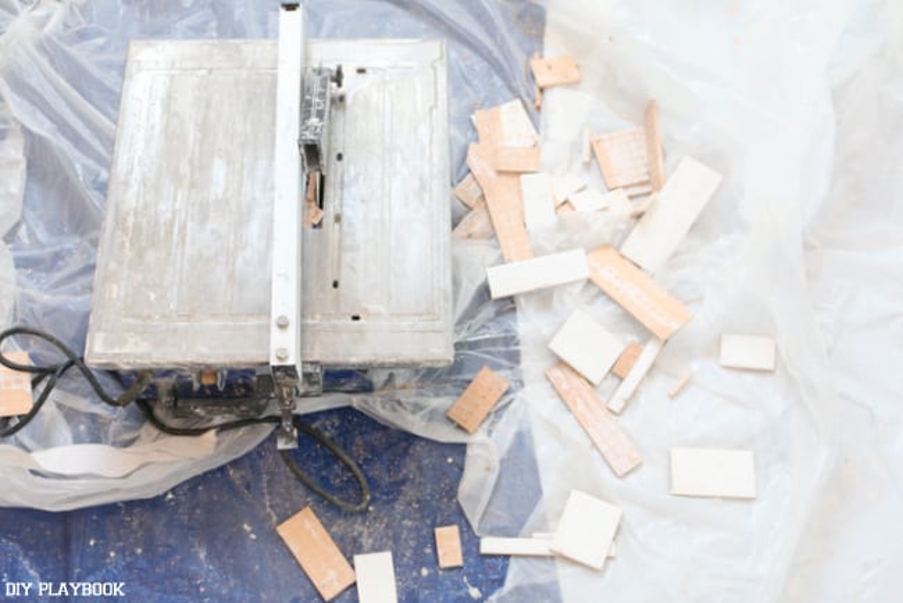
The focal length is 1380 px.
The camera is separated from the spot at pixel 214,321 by 1.42 m.
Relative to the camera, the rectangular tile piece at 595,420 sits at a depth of 1.59 m.
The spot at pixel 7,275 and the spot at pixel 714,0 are 0.92 m apart.
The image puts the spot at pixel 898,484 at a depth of 1.53 m.
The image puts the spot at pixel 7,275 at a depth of 1.59 m.
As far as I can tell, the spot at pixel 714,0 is 1.72 m from the camera.
